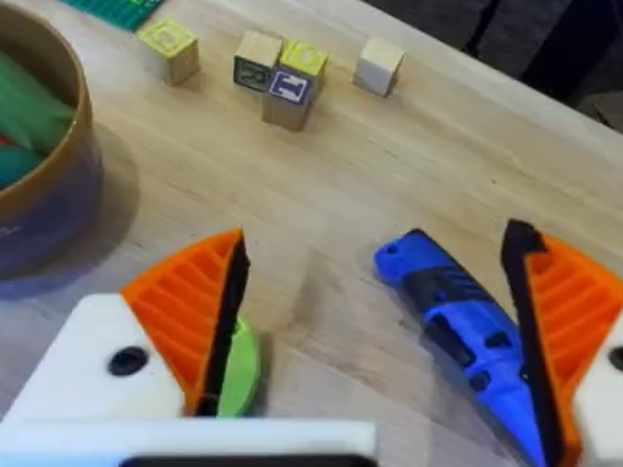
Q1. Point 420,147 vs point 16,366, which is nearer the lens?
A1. point 16,366

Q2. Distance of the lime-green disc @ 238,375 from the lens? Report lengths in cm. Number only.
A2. 29.8

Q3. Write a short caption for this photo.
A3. Robot gripper above a tabletop of assorted objects

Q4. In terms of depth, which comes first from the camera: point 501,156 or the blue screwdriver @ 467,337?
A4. blue screwdriver @ 467,337

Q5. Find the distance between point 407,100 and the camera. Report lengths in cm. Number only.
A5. 44.8

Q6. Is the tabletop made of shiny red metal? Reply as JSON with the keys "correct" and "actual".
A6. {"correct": false, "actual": "The tabletop is light-coloured and looks like wood."}

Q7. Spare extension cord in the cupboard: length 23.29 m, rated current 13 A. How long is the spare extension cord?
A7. 23.29 m

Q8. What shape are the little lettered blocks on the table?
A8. Cubes

